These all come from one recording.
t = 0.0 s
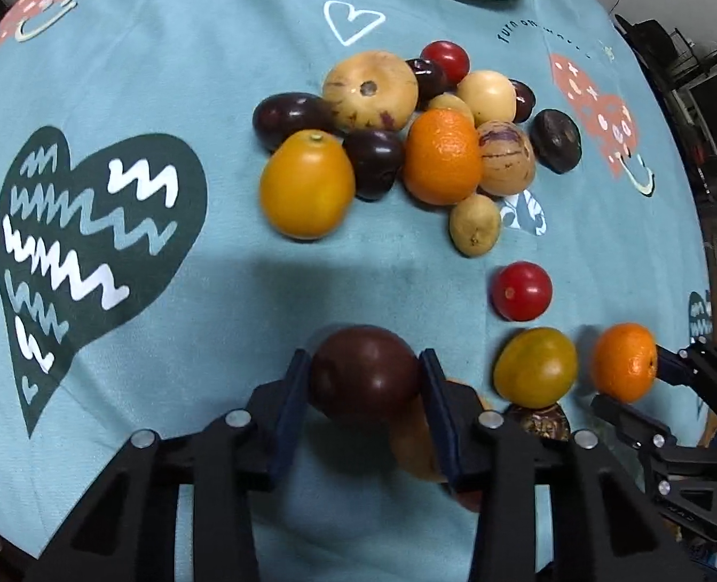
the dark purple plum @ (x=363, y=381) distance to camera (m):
0.103
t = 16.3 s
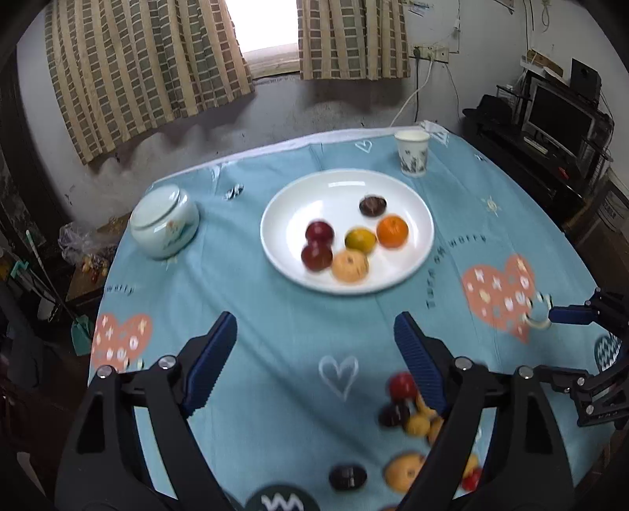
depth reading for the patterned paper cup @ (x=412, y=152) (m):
0.406
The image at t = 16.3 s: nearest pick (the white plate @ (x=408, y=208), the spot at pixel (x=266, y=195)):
white plate @ (x=408, y=208)
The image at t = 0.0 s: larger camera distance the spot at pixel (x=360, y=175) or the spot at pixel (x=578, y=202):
spot at pixel (x=578, y=202)
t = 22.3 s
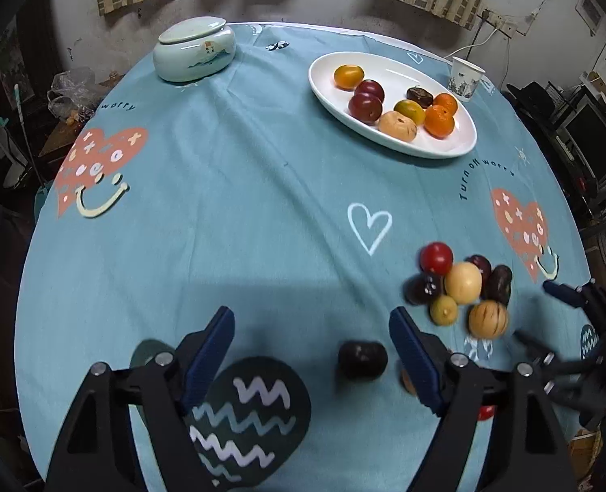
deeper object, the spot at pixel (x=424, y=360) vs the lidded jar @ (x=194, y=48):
lidded jar @ (x=194, y=48)
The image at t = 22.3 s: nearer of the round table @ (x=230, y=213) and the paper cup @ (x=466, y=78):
round table
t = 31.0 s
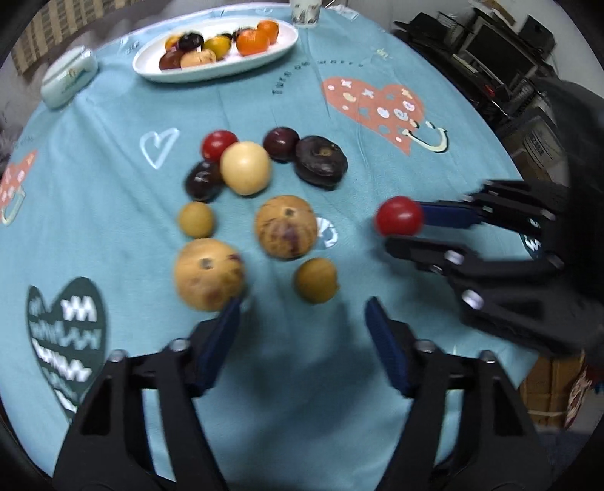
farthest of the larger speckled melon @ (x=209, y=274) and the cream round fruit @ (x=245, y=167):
cream round fruit
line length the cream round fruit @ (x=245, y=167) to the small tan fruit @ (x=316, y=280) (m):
0.089
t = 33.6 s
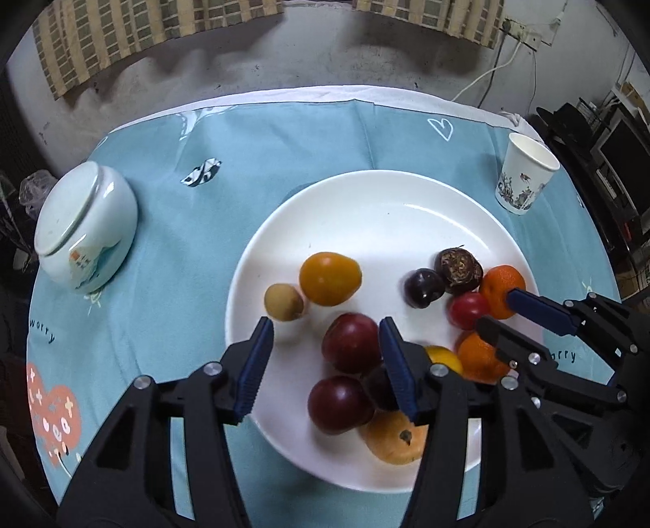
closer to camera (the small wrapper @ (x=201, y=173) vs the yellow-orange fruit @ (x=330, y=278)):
yellow-orange fruit
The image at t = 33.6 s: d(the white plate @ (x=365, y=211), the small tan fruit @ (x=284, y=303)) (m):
0.106
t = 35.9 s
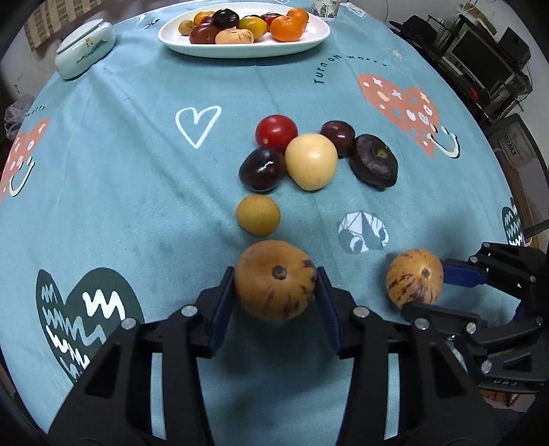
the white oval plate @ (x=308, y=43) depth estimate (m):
0.181
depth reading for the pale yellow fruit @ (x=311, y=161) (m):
0.129
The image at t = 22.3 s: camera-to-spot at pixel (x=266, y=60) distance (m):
0.319
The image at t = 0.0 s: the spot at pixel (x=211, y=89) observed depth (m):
0.133
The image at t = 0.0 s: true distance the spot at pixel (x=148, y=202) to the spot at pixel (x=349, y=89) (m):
0.103
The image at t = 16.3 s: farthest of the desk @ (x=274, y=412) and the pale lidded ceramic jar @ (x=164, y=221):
pale lidded ceramic jar
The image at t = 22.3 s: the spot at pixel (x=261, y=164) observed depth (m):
0.231
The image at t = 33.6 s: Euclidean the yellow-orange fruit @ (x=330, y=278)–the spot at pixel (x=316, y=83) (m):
0.808
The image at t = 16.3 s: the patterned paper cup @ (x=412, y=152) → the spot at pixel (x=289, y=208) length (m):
0.255
